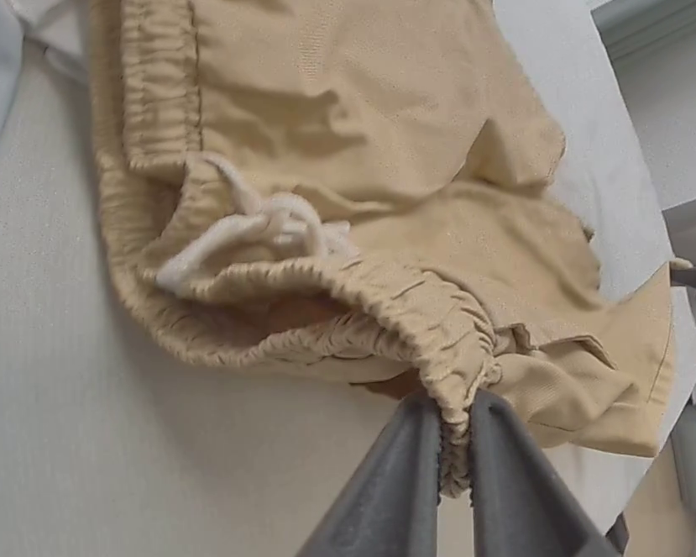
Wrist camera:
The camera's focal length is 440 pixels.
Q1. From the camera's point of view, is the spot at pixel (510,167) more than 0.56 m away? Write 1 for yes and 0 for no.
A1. 0

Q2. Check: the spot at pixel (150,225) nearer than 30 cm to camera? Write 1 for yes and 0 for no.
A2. 1

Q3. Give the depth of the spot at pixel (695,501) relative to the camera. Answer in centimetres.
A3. 182.7 cm

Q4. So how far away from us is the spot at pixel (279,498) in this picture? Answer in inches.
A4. 7.0 in

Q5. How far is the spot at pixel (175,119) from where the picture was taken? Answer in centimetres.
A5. 14.8 cm

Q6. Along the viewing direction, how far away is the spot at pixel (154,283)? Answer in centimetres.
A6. 15.1 cm

